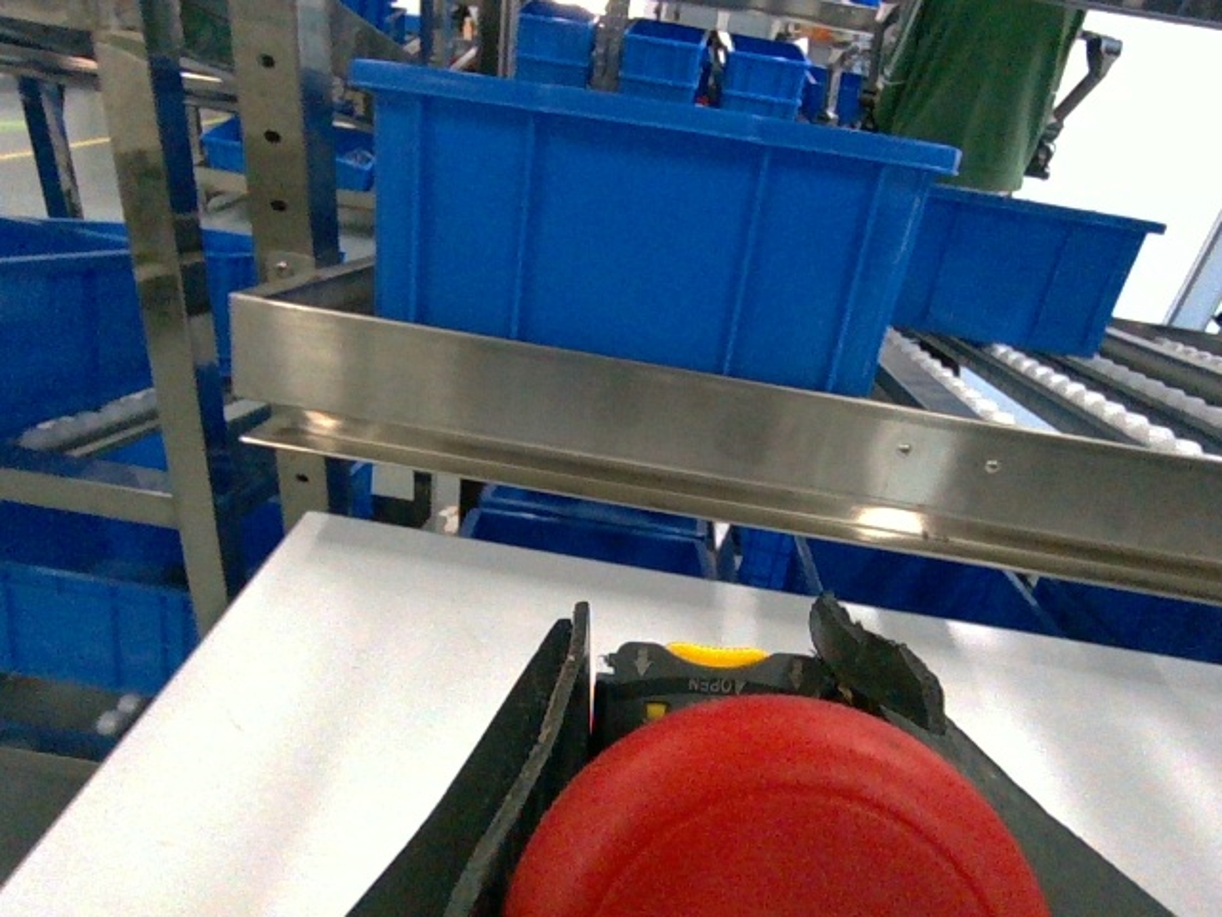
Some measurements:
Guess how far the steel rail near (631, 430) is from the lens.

Approx. 496 mm

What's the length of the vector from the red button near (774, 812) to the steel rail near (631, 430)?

Approx. 440 mm

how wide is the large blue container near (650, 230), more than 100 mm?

Yes

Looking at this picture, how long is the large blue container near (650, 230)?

Approx. 326 mm

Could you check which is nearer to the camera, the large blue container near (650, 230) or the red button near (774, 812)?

The red button

